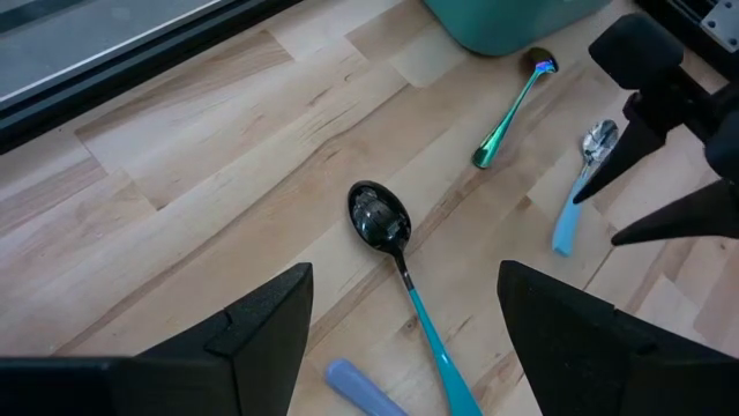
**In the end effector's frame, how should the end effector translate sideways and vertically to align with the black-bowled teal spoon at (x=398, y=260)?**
Shift 0.8cm to the right and 7.0cm down.

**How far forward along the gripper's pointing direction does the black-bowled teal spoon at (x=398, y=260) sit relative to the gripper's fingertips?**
The black-bowled teal spoon at (x=398, y=260) is 14.7cm ahead.

